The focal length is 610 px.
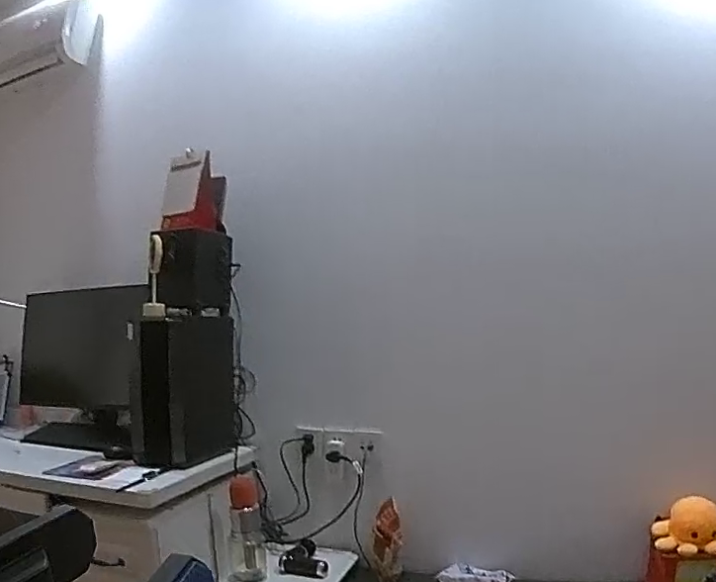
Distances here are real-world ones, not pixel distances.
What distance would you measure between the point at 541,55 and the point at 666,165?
0.46 metres

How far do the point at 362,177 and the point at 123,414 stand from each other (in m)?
0.97

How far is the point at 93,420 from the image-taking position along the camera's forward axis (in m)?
1.74

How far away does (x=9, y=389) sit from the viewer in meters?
1.95

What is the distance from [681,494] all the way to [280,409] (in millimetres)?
1111

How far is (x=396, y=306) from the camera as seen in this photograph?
5.239 feet

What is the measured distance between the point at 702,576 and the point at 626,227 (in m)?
0.89

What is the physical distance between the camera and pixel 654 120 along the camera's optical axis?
4.771 feet

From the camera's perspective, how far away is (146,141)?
187.7 cm

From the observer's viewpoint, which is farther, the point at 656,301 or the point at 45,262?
the point at 45,262

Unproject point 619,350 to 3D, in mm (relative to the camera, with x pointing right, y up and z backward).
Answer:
(654, -141, -1430)

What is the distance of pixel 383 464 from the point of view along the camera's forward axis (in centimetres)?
157.3

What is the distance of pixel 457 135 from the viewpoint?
1593mm

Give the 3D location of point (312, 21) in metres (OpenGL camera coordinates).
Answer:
(-0.167, 0.830, -1.751)

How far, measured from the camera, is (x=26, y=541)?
0.12 metres

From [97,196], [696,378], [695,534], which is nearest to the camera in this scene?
[695,534]

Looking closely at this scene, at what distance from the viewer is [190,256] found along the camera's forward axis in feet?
4.84

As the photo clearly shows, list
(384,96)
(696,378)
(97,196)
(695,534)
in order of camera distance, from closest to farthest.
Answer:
(695,534), (696,378), (384,96), (97,196)

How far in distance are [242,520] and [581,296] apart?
100.3 cm

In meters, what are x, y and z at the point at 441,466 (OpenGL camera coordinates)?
(0.213, -0.455, -1.530)

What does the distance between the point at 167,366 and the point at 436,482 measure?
74.7 centimetres

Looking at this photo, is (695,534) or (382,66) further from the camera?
(382,66)

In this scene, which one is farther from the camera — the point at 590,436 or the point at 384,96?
the point at 384,96
